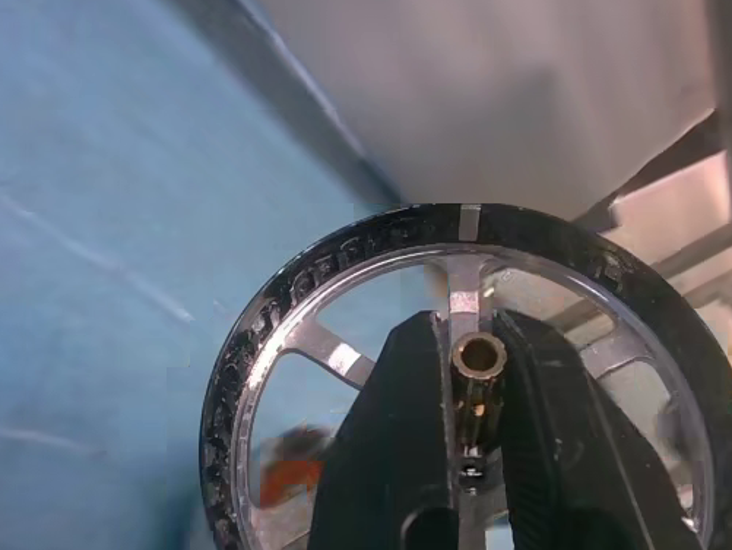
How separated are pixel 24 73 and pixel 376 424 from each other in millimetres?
220

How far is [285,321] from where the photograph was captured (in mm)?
111

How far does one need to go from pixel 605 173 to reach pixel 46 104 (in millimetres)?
745

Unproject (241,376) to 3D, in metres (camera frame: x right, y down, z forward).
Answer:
(-0.024, 0.020, 0.115)

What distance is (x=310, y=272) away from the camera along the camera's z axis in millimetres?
111

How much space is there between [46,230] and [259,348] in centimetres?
11.3

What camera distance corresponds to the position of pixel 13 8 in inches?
9.44

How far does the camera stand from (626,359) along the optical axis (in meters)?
0.10

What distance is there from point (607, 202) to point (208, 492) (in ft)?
2.89

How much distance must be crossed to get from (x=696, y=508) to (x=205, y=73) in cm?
39.3

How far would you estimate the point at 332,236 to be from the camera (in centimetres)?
11.1

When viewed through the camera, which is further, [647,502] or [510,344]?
[510,344]

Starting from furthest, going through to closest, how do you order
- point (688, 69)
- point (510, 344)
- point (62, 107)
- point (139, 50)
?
point (688, 69) → point (139, 50) → point (62, 107) → point (510, 344)

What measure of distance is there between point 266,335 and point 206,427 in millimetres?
25

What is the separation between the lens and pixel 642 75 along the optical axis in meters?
0.72

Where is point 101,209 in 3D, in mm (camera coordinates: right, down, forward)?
(-97, -24, 218)

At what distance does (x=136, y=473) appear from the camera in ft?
0.52

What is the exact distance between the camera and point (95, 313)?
0.18 m

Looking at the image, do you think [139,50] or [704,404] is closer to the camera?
[704,404]

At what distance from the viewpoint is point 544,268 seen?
10.1cm

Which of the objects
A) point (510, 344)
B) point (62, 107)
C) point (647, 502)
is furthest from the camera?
point (62, 107)

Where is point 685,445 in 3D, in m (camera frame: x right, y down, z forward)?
(0.054, 0.029, 0.094)

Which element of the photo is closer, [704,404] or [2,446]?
[704,404]
